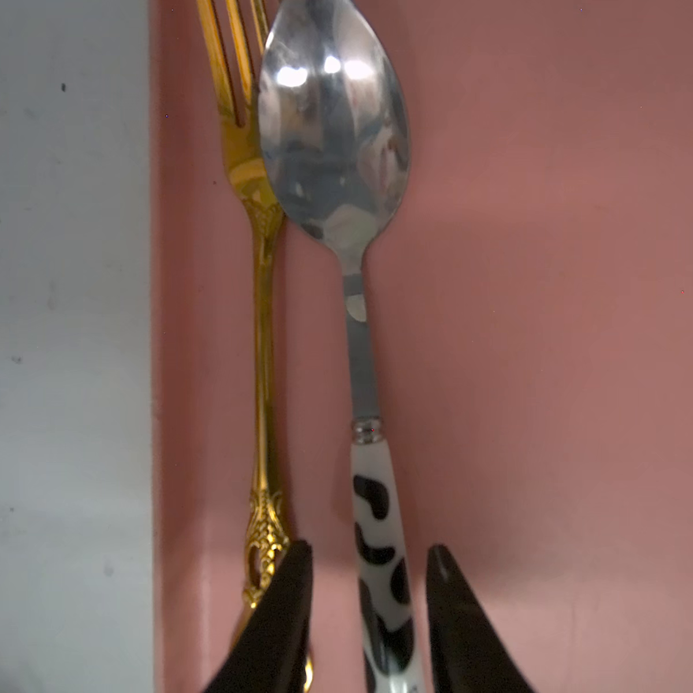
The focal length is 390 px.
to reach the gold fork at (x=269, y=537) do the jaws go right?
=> no
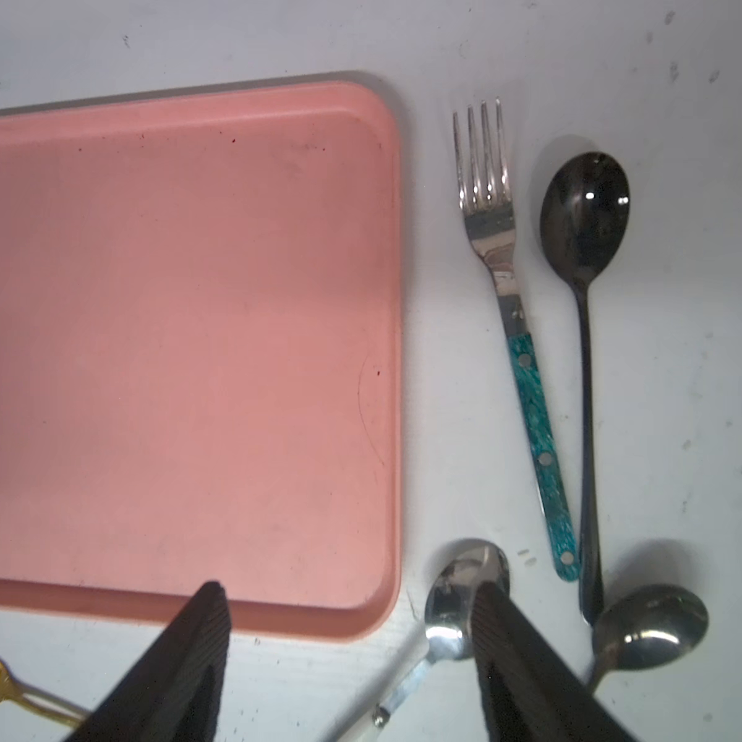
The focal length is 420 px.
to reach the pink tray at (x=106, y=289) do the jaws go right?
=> no
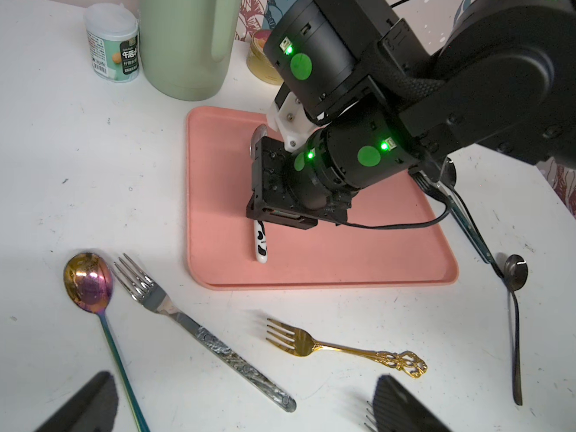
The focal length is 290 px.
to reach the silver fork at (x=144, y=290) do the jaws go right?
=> no
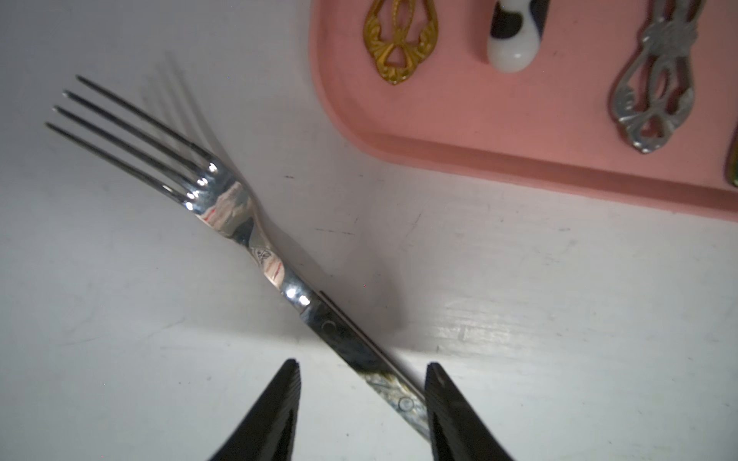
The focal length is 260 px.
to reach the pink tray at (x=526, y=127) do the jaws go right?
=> yes
